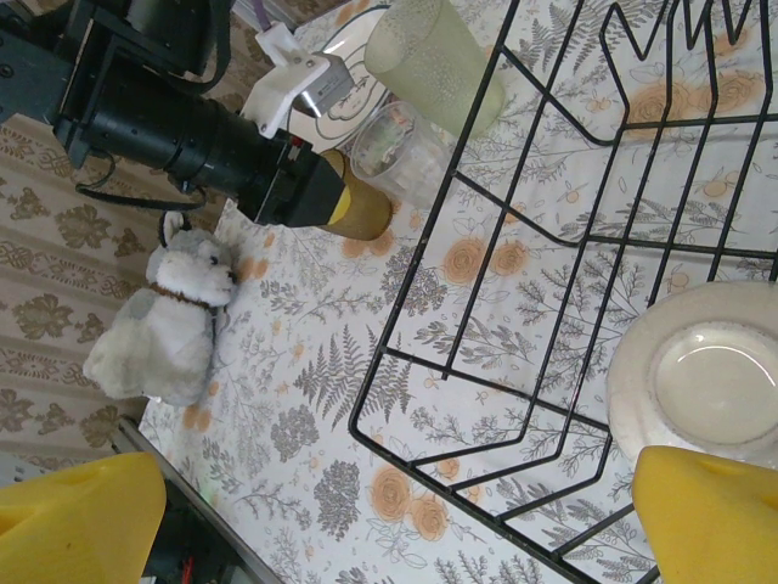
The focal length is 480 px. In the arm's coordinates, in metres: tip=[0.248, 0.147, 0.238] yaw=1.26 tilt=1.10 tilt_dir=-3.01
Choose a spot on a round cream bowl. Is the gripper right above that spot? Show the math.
Round cream bowl: pixel (711, 377)
Spot straight below the gripper: (677, 512)
Gap right in the image ≈ 0.043 m
Gap up in the image ≈ 0.041 m
Image right, in the arm's axes = (cos(yaw), sin(yaw)) = (cos(1.26), sin(1.26)) = (0.306, 0.952)
Image up, in the arm's axes = (-sin(yaw), cos(yaw)) = (-0.952, 0.306)
Move = gap right × image right + gap up × image up = 0.043 × (0.306, 0.952) + 0.041 × (-0.952, 0.306) = (-0.026, 0.053) m
New position = tip + move = (0.248, 0.147) + (-0.026, 0.053) = (0.222, 0.200) m
Length of the move = √((-0.026)² + 0.053²) = 0.059 m
Lined up (within 0.02 m)? 0.059 ≥ 0.02, so no
